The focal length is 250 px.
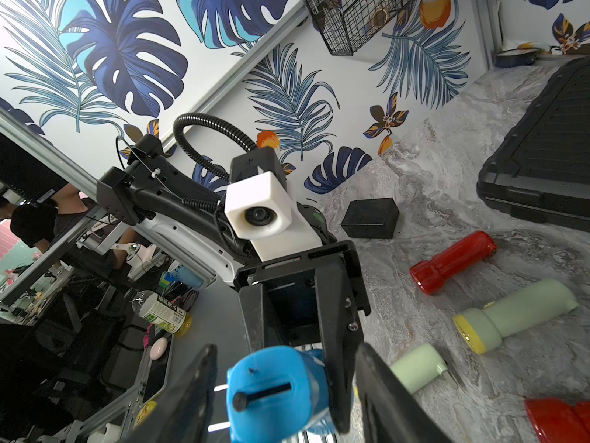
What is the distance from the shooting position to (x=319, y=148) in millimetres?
753

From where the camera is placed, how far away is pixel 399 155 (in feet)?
2.22

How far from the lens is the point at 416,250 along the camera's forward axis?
1.560 ft

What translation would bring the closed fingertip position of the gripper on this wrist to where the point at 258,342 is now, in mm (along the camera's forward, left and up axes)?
(61, 21, -22)

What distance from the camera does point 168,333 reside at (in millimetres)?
768

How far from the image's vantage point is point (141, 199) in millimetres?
334

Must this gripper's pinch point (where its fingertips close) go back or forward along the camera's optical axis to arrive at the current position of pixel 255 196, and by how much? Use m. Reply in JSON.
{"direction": "forward", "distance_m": 0.052}

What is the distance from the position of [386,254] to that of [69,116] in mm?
784

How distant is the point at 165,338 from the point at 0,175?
0.57 metres

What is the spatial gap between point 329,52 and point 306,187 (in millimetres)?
356

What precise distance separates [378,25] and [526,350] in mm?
543

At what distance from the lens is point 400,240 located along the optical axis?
51.1 cm

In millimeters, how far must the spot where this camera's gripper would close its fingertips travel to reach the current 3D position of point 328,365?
46

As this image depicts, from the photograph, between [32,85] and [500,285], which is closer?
[500,285]

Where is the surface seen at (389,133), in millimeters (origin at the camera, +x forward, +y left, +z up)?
(770, -289, 256)

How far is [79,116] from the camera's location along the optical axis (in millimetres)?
571

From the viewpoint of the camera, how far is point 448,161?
56.2cm

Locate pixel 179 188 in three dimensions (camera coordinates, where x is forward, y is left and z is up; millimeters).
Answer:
(323, 154, 41)

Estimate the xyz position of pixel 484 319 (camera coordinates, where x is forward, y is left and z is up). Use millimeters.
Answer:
(319, -236, -114)

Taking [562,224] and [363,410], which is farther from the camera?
[562,224]

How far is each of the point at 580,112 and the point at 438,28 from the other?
425mm

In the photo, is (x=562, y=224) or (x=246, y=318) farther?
(x=562, y=224)

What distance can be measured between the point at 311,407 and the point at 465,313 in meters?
0.33

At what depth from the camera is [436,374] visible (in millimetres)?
331

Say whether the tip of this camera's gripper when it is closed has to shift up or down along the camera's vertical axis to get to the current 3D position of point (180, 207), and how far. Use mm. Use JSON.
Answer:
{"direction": "up", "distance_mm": 66}

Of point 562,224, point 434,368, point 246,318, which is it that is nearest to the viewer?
point 246,318

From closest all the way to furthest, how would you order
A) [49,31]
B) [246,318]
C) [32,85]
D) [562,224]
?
[246,318], [562,224], [49,31], [32,85]
